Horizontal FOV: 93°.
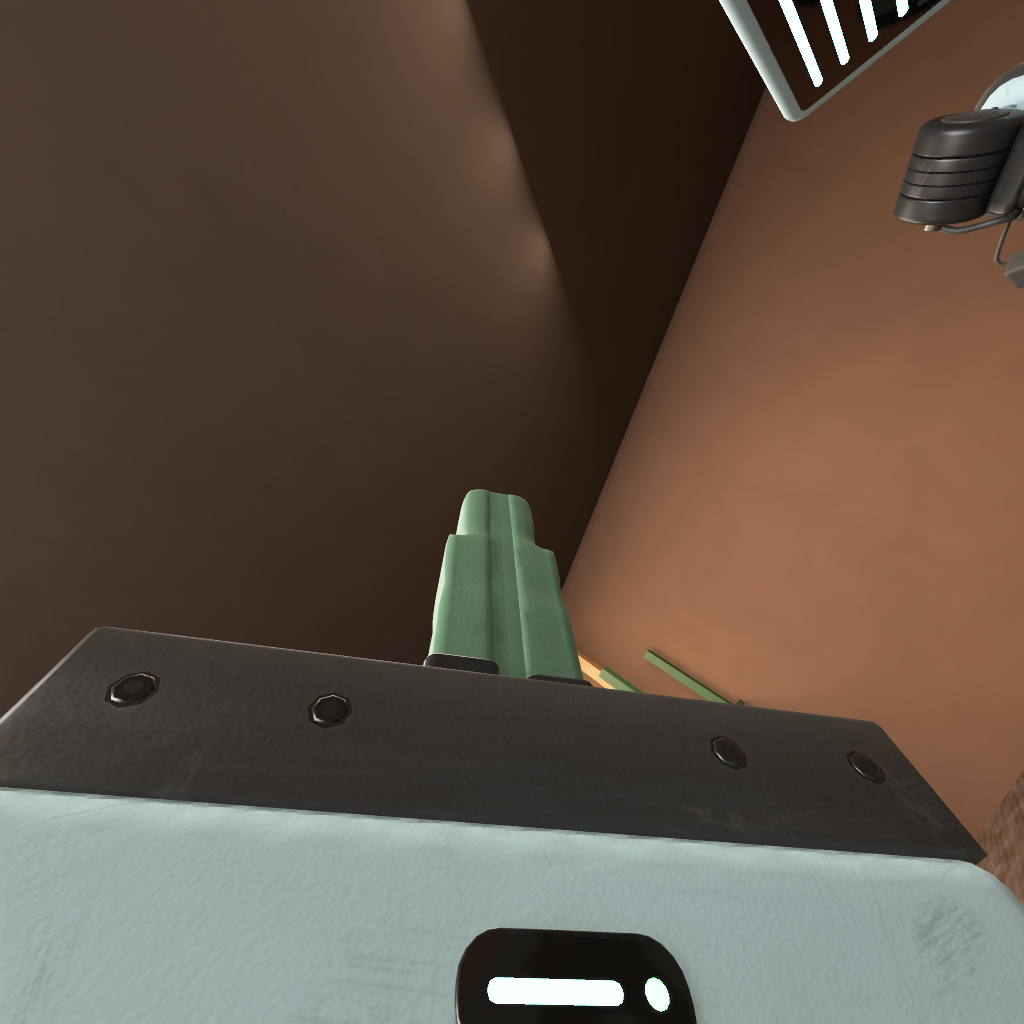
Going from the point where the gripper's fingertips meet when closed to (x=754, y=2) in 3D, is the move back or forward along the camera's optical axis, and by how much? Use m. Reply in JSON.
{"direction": "forward", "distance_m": 0.197}

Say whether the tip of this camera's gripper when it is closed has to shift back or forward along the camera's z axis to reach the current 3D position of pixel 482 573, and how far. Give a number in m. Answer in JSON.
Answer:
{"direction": "back", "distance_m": 0.046}

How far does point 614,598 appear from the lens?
9.751 feet

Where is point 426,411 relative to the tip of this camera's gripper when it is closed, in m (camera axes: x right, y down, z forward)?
(-0.323, -0.390, 1.698)

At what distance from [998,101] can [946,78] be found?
2.726 meters

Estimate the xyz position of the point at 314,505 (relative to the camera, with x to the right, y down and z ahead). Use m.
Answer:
(-0.687, -0.023, 1.671)

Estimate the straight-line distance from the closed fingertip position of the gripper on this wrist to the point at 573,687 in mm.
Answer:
90

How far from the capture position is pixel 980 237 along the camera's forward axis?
2.011 meters

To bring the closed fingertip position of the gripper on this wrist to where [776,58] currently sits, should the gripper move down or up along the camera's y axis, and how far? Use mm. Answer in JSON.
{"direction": "up", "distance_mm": 379}

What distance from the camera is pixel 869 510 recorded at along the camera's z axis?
7.203ft

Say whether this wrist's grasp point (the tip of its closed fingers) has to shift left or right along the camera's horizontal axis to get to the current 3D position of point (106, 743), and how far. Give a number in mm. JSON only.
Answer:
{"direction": "left", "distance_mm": 33}

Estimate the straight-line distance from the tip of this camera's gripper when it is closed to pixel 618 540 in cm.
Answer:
290.7

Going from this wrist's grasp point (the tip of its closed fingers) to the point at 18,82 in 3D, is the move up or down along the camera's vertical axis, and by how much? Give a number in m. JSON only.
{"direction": "up", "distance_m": 0.801}

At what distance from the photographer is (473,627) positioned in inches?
3.58

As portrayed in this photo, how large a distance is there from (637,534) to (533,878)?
2.956m

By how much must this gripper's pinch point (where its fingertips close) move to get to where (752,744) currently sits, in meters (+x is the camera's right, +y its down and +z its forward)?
(0.039, 0.029, -0.088)

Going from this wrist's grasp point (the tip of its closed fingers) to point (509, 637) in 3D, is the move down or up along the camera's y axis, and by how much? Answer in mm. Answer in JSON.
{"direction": "down", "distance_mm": 22}

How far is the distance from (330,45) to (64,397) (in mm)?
1074

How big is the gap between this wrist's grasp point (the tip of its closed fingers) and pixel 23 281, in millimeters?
1397

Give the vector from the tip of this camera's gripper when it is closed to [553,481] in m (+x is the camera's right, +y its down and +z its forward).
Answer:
(0.235, -0.170, 2.492)
